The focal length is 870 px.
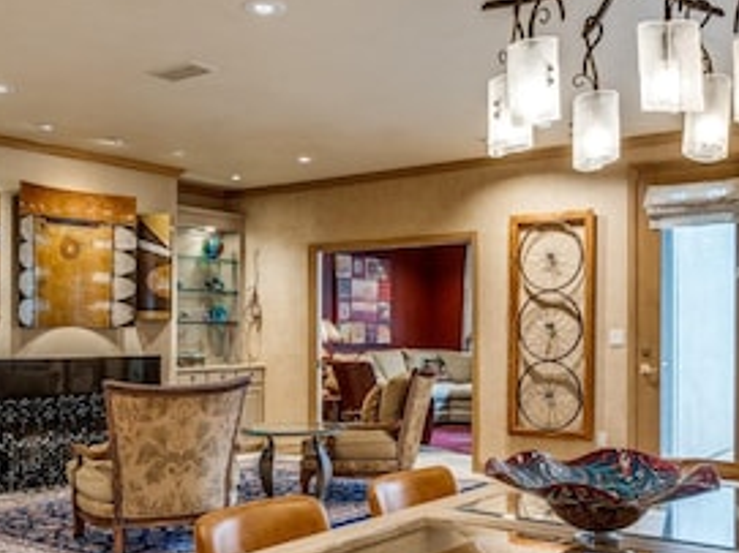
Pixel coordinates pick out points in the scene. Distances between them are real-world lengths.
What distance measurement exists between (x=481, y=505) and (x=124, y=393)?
251 centimetres

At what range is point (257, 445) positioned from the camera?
814cm

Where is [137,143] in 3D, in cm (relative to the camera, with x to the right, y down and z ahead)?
(-177, -100, 692)

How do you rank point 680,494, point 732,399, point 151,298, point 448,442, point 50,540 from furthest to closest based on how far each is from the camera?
point 448,442
point 151,298
point 732,399
point 50,540
point 680,494

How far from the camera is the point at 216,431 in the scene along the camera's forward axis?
4.65m

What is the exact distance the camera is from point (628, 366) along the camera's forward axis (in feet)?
20.7

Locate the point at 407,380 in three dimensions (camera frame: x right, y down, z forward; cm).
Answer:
(27, 73, 597)

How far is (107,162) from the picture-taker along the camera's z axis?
24.4 feet

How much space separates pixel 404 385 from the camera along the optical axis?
598 centimetres

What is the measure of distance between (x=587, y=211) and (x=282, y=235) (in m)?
3.21

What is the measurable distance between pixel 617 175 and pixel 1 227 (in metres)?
4.58

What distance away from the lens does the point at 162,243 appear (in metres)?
7.58

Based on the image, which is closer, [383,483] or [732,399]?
[383,483]

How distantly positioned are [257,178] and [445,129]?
8.65 feet

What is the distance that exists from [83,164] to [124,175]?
15.2 inches

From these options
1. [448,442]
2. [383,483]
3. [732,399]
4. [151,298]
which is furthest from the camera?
[448,442]

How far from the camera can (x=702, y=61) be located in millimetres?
2063

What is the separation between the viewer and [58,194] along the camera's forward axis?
685cm

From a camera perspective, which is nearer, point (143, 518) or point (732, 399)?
point (143, 518)

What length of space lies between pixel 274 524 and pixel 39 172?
558 cm

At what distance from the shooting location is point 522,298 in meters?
6.90

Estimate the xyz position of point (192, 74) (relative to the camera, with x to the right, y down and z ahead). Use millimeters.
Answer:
(-987, -1121, 5093)

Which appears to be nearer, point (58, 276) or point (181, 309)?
point (58, 276)
